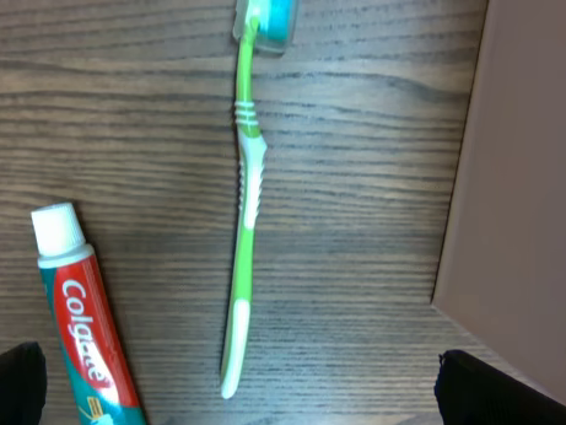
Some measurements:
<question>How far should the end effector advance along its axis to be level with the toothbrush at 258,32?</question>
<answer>0.099 meters</answer>
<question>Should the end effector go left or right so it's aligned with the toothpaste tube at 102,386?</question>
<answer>left</answer>
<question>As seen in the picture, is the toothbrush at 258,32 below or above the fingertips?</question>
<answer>above</answer>
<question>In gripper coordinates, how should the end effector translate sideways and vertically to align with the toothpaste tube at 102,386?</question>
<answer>left: 0.060 meters, then down: 0.065 meters</answer>
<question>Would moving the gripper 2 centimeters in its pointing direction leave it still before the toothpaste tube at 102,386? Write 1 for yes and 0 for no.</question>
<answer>1</answer>
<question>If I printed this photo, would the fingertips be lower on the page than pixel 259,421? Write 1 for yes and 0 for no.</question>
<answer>0</answer>
